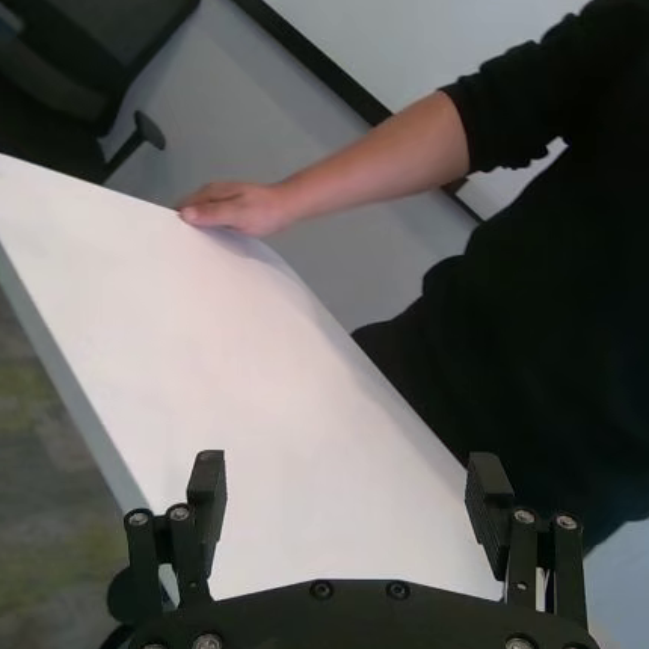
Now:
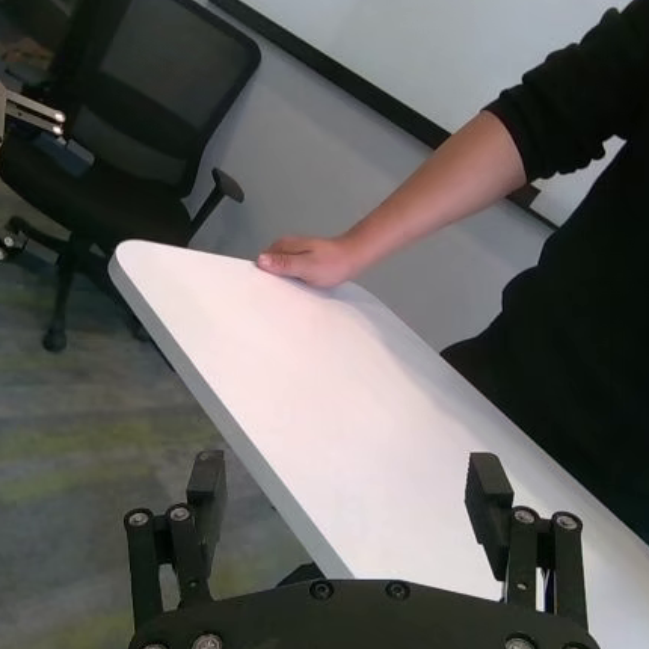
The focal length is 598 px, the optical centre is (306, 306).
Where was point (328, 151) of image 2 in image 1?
[261, 110]
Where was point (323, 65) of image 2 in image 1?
[267, 18]
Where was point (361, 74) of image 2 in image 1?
[305, 34]
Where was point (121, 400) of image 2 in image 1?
[5, 347]
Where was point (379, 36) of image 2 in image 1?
out of view
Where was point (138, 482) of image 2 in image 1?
[13, 436]
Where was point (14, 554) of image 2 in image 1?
out of view
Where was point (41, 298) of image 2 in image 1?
out of view
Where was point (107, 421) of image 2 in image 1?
out of view
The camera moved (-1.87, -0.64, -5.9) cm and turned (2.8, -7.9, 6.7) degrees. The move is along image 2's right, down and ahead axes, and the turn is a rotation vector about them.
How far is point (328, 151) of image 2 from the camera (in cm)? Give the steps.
In image 1: (261, 110)
Lens distortion: small
Corrected for the turn = (261, 110) rotated by (-2.8, 7.9, -6.7) degrees = (323, 144)
Disparity in y = 144 - 151 = -7 px, too small to triangulate
Estimated depth ~ 173.7 cm
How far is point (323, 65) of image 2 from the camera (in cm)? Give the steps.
In image 1: (267, 18)
Lens distortion: small
Corrected for the turn = (267, 18) rotated by (-2.8, 7.9, -6.7) degrees = (318, 56)
Disparity in y = 56 - 65 = -9 px, too small to triangulate
Estimated depth ~ 176.1 cm
